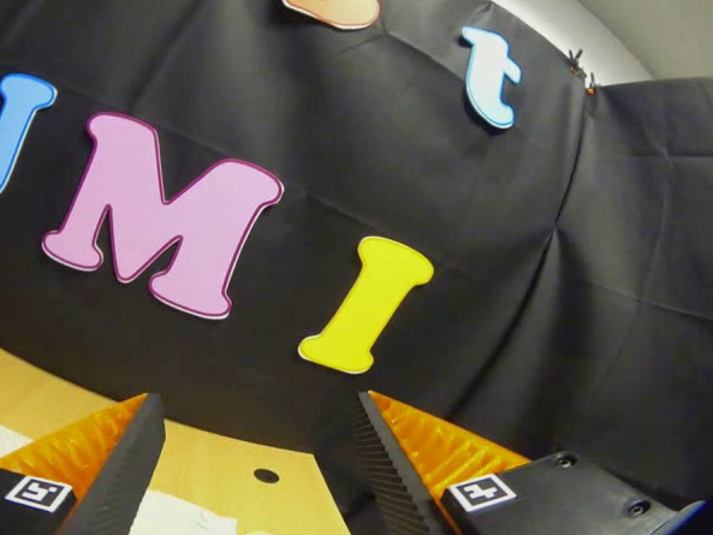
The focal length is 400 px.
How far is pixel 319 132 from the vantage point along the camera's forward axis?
65.2 cm

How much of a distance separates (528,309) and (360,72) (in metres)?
0.72

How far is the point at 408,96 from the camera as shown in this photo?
71.5 cm

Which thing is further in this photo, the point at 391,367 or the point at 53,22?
the point at 391,367

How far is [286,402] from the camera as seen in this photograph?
766 mm

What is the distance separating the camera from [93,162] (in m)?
0.51

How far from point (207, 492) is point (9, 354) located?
22.11 inches

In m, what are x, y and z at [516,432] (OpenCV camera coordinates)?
(0.428, 0.466, 0.833)

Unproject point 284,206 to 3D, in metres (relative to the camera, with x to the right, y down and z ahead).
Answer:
(-0.125, -0.122, 0.660)

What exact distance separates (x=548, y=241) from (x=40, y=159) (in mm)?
1137

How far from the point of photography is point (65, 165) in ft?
1.61

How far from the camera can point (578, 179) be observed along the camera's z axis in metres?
0.93

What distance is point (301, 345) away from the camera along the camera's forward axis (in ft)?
2.40

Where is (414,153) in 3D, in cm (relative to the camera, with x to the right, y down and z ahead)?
(12.3, -25.1, 73.3)

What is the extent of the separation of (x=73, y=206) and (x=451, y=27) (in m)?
0.94

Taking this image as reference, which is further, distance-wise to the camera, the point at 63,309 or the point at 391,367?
the point at 391,367

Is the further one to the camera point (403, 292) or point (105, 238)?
point (403, 292)

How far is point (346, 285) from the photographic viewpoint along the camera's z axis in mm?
737

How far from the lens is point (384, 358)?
0.81m

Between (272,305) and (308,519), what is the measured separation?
0.49 metres

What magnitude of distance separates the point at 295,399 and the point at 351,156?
0.57 m
